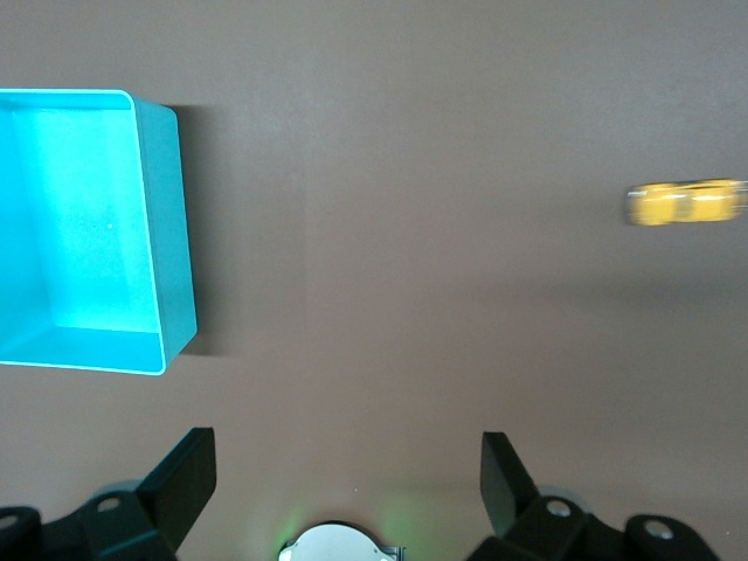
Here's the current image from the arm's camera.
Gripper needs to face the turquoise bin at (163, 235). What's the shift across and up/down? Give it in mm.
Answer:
240 mm to the left and 88 mm up
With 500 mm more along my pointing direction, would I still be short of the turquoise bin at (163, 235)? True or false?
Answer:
False
